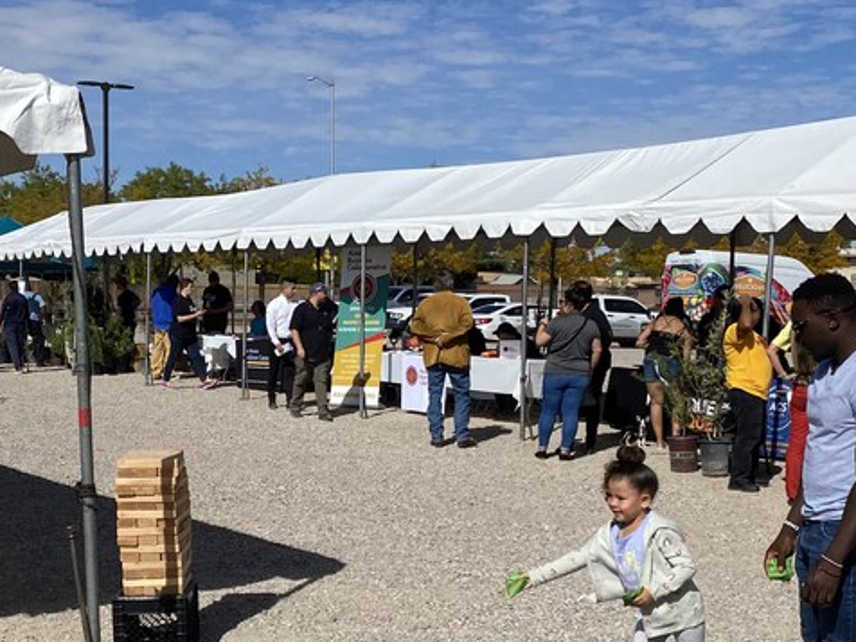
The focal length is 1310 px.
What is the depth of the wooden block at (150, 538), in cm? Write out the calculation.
Edge pixels: (116, 539), (192, 538)
Real size ≈ 35.6 cm
Size in pixels = √((192 - 116)² + (539 - 538)²) = 76 px
Distance = focal length · real size / size in pixels = 1310 · 35.6 / 76 = 613.6 cm
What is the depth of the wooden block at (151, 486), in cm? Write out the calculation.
Edge pixels: (114, 488), (188, 487)
Real size ≈ 34.8 cm
Size in pixels = √((188 - 114)² + (488 - 487)²) = 74 px
Distance = focal length · real size / size in pixels = 1310 · 34.8 / 74 = 616.1 cm
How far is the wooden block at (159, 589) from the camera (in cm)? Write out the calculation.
Edge pixels: (121, 589), (189, 586)
Real size ≈ 32.6 cm
Size in pixels = √((189 - 121)² + (589 - 586)²) = 68 px
Distance = focal length · real size / size in pixels = 1310 · 32.6 / 68 = 628.0 cm
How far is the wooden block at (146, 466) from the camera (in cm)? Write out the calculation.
Edge pixels: (116, 466), (185, 464)
Real size ≈ 32.9 cm
Size in pixels = √((185 - 116)² + (466 - 464)²) = 69 px
Distance = focal length · real size / size in pixels = 1310 · 32.9 / 69 = 624.6 cm
